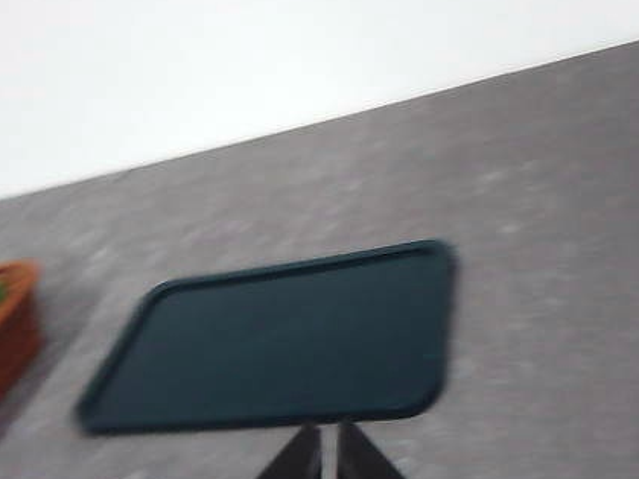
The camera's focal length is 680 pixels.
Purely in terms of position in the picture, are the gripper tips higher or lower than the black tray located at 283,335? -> lower
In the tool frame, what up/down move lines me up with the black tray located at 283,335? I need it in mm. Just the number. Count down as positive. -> 137
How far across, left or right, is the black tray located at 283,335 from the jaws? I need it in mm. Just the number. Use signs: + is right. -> -29
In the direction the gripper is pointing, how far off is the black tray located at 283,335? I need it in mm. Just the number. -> 327
